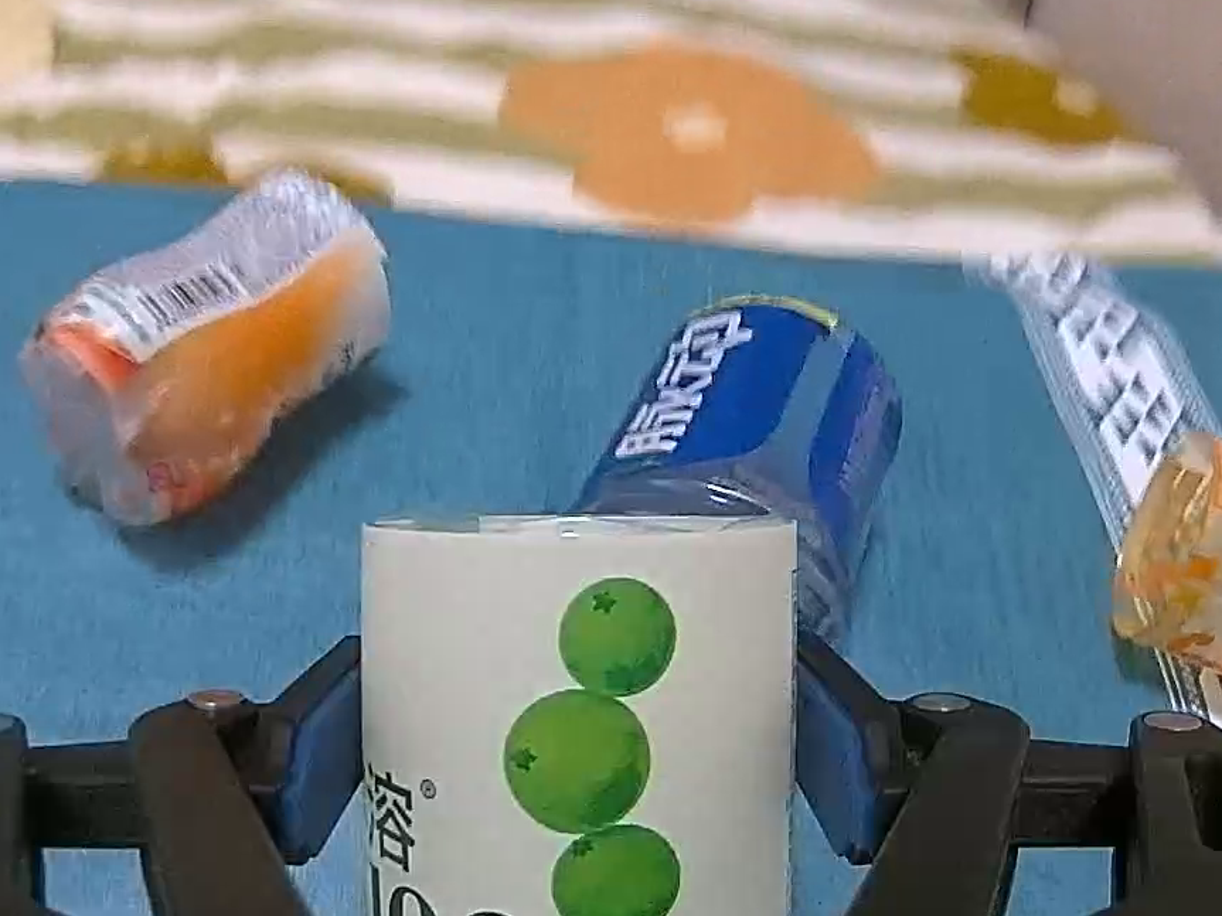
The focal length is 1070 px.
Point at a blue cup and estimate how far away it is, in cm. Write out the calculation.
Position in the image: (752, 428)
Edges: (644, 380), (875, 501)
Span in the image = √((875 − 644)² + (501 − 380)²) = 261 px
True span ≈ 5.9 cm
Distance from the camera = focal length × true span / span in the image = 1070 × 5.9 / 261 = 24.2 cm
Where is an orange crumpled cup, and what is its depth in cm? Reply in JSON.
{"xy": [214, 357], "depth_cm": 22.8}
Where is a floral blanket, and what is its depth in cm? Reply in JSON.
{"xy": [462, 31], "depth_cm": 83.6}
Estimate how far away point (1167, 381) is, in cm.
35.2
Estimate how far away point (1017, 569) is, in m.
0.28
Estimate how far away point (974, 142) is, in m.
0.80
